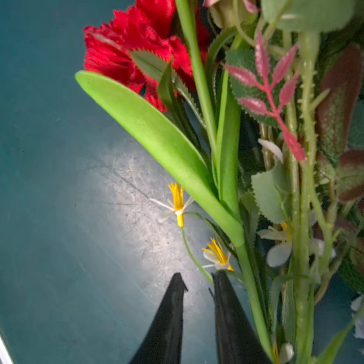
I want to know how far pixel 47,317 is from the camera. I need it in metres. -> 0.190 m
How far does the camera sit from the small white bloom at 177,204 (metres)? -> 0.143 m
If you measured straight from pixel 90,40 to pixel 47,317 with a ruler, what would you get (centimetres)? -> 20.9 cm
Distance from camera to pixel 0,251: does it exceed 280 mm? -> no
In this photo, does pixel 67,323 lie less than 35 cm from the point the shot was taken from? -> yes
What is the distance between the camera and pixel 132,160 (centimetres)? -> 15.5 cm
